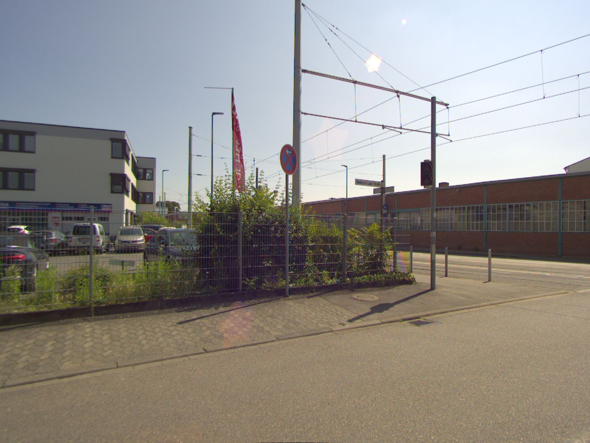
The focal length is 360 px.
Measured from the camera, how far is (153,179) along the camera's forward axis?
182 feet

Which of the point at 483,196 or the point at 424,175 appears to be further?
the point at 483,196

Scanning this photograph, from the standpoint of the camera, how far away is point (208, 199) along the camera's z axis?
28.0ft

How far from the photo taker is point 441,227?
31.8 meters

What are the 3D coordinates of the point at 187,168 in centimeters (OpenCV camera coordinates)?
(-863, -410, 2919)

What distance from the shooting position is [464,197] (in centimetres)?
2990

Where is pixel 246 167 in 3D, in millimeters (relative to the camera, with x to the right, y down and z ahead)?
(-1039, -1095, 7730)

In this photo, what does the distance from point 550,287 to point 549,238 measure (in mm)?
19830

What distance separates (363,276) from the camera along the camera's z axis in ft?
27.6

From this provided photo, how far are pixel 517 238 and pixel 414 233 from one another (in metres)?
9.72

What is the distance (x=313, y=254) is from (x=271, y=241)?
1.39m

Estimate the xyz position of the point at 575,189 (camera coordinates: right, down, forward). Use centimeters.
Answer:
(1814, -199, 2334)

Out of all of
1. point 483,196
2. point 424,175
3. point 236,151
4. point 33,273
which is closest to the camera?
point 33,273

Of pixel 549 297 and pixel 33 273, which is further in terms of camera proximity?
pixel 549 297

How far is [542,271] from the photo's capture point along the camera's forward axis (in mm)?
11069

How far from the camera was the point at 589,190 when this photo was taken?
2274 centimetres

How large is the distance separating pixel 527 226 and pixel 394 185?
44.8 feet

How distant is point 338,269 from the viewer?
27.0 feet

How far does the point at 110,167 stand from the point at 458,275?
121 ft

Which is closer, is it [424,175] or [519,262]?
[424,175]

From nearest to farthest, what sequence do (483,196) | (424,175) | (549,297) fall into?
(549,297), (424,175), (483,196)

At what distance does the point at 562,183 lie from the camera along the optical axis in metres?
24.0

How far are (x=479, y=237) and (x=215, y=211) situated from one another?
2665cm
